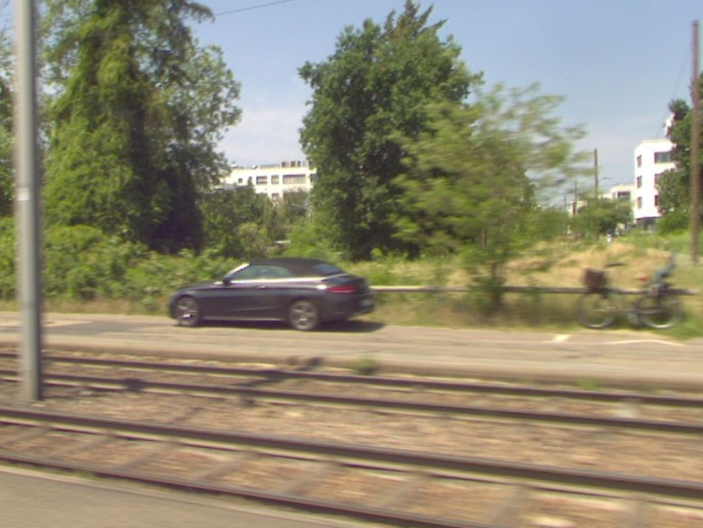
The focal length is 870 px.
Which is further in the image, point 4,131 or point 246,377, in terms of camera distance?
point 4,131

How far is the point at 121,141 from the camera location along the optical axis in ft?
107

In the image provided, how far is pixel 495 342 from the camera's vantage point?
1589 centimetres

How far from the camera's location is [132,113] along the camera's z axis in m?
34.5

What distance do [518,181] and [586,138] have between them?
1.60 m

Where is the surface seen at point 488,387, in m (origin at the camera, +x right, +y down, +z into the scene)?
(1.44, 1.28, 9.86)

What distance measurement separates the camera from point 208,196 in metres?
40.5

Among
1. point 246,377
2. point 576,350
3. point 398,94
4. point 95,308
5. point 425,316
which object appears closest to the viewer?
point 246,377

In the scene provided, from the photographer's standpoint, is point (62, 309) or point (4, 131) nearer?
point (62, 309)

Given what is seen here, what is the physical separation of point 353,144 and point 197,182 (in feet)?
57.7

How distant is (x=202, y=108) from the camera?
134 ft

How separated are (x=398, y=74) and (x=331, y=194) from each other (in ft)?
24.9

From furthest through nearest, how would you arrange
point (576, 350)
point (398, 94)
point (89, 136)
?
point (398, 94) → point (89, 136) → point (576, 350)

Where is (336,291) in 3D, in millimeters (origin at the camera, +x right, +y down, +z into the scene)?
(-347, 516, 17474)

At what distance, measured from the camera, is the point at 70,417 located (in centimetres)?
774

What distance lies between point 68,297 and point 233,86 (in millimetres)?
18204

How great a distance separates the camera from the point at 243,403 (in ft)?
30.1

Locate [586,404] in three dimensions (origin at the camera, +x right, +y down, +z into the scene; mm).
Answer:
(2333, 1368, 9434)

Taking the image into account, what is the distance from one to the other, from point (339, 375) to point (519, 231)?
9.14 meters

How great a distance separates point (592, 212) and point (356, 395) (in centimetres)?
1101

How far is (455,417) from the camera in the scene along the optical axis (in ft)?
27.7

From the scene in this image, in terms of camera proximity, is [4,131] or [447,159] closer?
[447,159]

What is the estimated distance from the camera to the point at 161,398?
30.9ft
